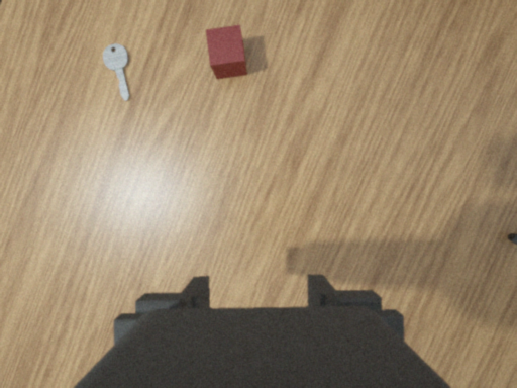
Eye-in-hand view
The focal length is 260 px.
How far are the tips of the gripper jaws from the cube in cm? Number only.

15.6

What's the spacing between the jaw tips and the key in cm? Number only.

19.8

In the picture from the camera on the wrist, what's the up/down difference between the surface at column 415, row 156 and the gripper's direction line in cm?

up by 8.0

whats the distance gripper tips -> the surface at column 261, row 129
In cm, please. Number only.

12.3

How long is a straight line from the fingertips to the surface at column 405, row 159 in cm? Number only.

15.3

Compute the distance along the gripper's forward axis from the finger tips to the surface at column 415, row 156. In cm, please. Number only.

6.6

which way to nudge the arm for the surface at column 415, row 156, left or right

right

